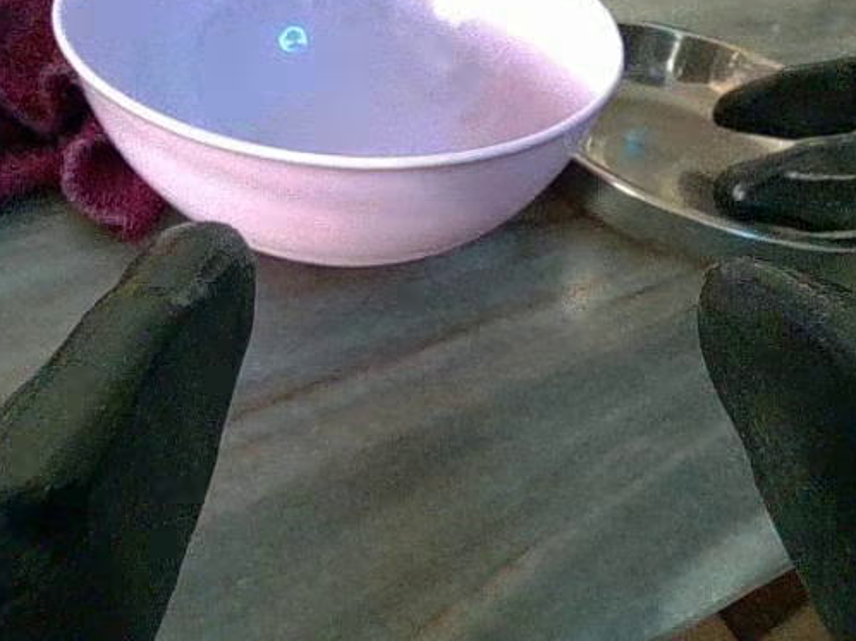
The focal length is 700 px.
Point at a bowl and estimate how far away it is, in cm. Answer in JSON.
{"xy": [346, 83], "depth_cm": 25.3}
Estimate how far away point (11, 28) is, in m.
0.214
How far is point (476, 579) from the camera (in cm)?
13.9
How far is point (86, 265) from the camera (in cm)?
18.1
